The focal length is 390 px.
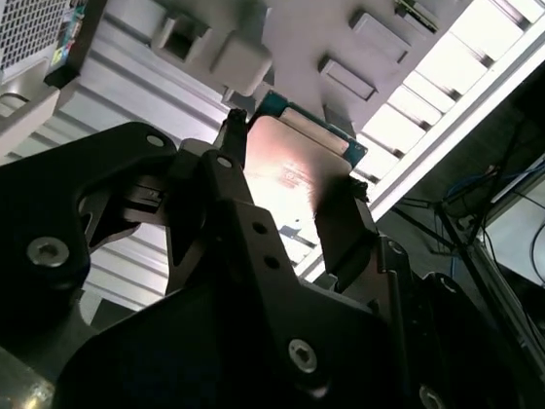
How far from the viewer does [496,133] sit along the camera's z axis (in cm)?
134.8

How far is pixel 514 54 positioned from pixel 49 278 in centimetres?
42.4

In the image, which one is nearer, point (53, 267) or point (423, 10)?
point (53, 267)

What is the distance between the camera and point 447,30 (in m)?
0.340

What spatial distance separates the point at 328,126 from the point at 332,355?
0.299ft

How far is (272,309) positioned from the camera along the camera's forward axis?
0.224 feet

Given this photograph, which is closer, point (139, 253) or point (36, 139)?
point (36, 139)

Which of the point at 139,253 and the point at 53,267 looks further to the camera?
the point at 139,253

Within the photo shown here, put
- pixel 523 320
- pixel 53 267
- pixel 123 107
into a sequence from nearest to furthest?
pixel 53 267 → pixel 123 107 → pixel 523 320

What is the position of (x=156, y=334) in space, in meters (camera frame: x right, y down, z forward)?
(-0.019, 0.021, 0.063)

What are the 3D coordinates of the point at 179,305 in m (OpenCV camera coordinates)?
(-0.017, 0.018, 0.071)

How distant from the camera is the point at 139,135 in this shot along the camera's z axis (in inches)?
4.04

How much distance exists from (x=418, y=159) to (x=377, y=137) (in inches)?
2.20

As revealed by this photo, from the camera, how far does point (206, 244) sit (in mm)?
90

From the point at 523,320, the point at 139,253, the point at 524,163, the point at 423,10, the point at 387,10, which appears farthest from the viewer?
the point at 524,163

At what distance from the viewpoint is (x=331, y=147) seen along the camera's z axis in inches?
5.61

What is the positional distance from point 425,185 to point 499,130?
0.309 m

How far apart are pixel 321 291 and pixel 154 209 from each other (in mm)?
50

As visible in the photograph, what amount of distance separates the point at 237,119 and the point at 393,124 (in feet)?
0.993

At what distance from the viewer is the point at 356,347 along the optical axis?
78 mm

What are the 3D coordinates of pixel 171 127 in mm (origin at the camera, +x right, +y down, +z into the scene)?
(-107, -82, 405)

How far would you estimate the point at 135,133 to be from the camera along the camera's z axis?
103mm

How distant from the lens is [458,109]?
0.391 m
